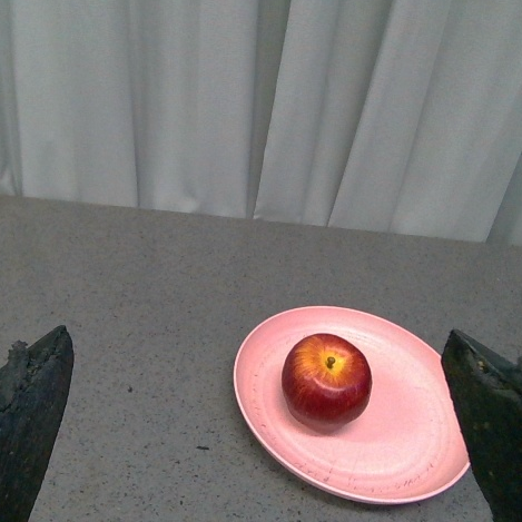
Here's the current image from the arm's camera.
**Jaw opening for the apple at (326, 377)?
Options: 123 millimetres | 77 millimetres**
77 millimetres

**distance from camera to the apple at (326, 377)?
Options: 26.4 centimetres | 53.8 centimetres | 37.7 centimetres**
37.7 centimetres

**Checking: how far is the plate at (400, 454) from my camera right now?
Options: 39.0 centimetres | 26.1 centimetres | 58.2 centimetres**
39.0 centimetres

